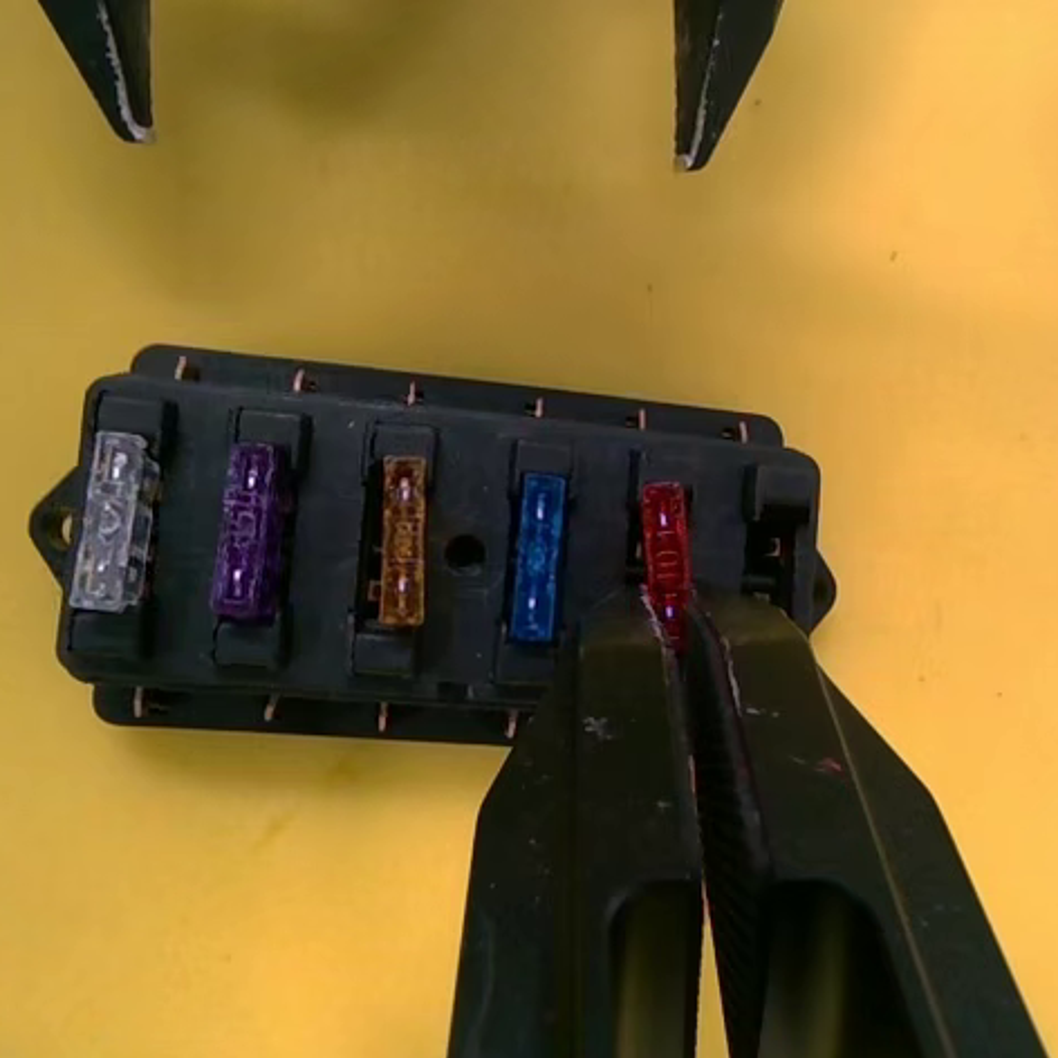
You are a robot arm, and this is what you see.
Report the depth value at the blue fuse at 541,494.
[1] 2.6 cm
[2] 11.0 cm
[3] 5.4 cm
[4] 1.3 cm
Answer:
2
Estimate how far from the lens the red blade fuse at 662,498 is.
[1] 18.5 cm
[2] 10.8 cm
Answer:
2
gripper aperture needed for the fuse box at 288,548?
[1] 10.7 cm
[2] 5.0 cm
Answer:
2
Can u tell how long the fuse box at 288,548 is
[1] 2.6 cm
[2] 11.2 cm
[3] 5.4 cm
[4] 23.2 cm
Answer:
2
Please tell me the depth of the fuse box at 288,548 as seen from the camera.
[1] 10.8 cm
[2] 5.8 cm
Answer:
1
